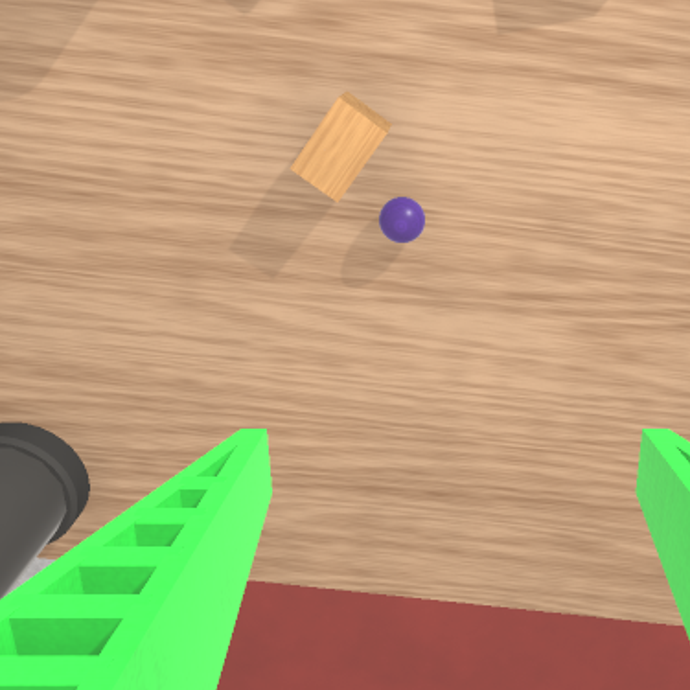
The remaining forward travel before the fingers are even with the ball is 26.8 centimeters.
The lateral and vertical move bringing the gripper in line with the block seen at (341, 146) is 5.1 centimeters to the left and 2.0 centimeters up.
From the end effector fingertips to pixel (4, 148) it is 39.0 centimeters.
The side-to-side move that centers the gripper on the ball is 2.0 centimeters to the left.
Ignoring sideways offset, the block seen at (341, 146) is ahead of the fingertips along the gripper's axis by 25.9 centimeters.
